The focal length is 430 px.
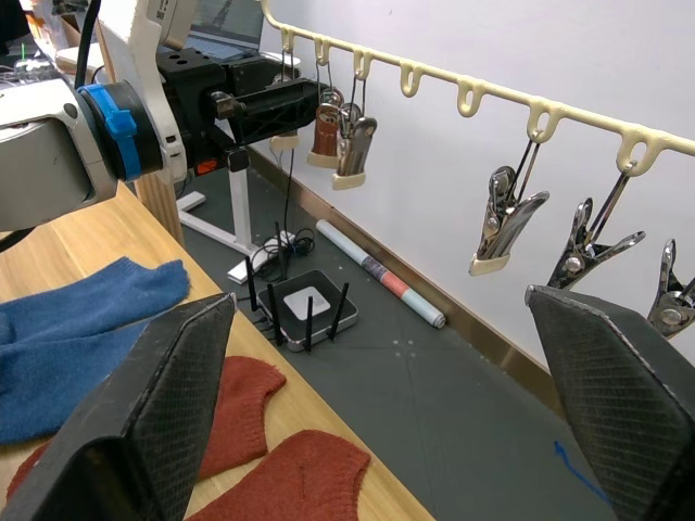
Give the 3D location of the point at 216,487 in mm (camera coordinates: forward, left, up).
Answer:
(285, 89, -157)

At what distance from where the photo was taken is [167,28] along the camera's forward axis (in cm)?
20.9

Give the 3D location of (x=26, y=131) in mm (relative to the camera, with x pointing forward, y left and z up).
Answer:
(186, 143, 55)

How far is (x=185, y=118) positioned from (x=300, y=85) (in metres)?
0.069

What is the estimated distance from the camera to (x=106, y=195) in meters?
0.225

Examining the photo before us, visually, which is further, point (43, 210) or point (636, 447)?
point (43, 210)

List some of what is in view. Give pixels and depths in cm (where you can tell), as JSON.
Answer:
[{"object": "tube", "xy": [380, 277], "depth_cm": 140.9}, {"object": "router", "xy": [305, 305]}]

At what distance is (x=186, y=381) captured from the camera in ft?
0.245

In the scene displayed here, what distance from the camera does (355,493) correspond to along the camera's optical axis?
284mm

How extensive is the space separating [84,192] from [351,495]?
0.246 metres

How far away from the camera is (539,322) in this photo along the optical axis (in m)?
0.103

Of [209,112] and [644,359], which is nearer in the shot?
[644,359]

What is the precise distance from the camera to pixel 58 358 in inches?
13.58

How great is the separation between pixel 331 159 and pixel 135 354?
0.667 ft

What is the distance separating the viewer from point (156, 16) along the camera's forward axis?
0.194 metres

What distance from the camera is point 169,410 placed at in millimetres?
68

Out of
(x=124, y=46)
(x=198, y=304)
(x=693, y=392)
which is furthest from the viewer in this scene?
(x=124, y=46)

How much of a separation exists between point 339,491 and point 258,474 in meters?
0.056
